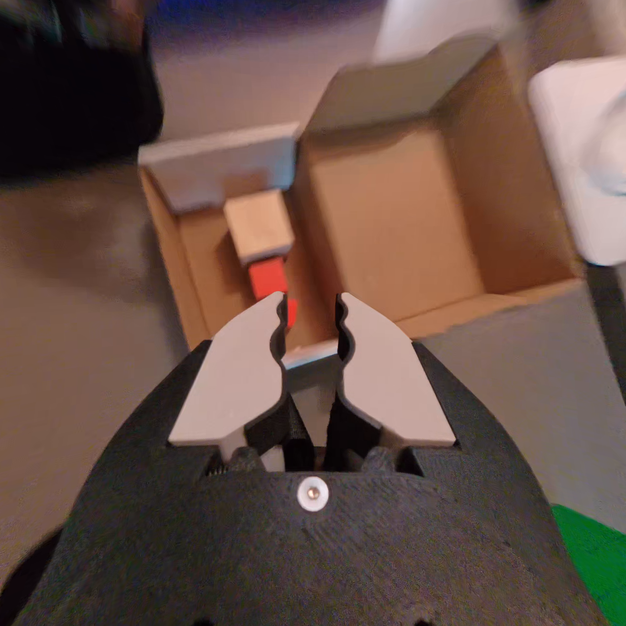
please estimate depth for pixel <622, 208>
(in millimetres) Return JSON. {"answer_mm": 293}
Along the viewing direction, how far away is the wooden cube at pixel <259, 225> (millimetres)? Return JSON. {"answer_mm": 188}
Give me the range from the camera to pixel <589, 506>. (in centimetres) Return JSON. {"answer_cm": 25.9}
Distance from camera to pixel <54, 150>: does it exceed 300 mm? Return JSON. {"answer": false}
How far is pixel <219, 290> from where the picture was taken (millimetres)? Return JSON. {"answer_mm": 218}
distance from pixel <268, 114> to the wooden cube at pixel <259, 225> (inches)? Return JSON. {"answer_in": 4.9}
